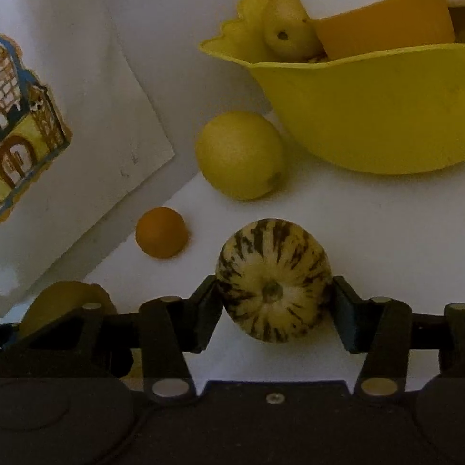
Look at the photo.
Q: Were the photo printed and hung upside down on a wall, which of the lemon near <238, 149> or the orange fruit near <161, 235> would be seen nearer the ceiling?
A: the orange fruit
Q: To nest the striped melon onto the orange fruit near <161, 235>, which horizontal direction must the striped melon move as the camera sees it: left or right?
A: left
Q: To widen the gap between the orange fruit near <161, 235> and the striped melon by nudging only the striped melon, which side of the striped melon do you touch, right or left, in the camera's view?
A: left
Q: Which would a tape measure from the camera show a smaller reading for, the striped melon or the orange fruit near <161, 235>?
A: the striped melon
Q: If you ran a tape measure from the lens to each object, which of the striped melon or the lemon would give the larger reading?
A: the lemon
